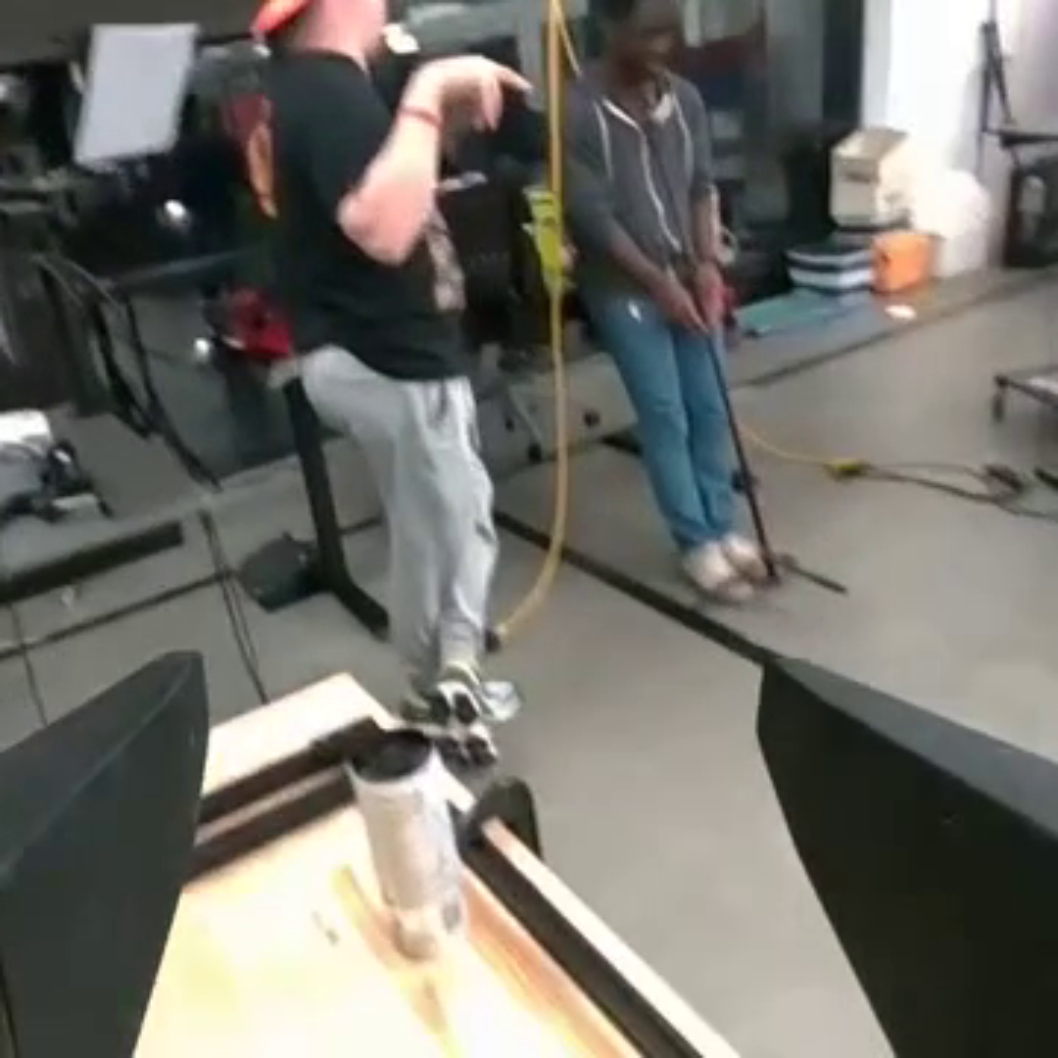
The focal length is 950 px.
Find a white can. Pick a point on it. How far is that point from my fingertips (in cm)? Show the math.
Where the fingertips would meet: at (510, 689), depth ≈ 10.9 cm
White can: at (395, 774), depth ≈ 59.4 cm
Forward = object depth - fingertip depth = 59.4 - 10.9 = 48.5 cm
Right of the fingertips ≈ -2.5 cm
Down from the fingertips ≈ 13.6 cm
Distance = sqrt(forward^2 + right^2 + down^2) = sqrt(48.5^2 + (-2.5)^2 + 13.6^2) = 50.4 cm
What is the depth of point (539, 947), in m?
0.64
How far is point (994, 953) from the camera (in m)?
0.07
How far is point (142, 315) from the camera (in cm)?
345.7
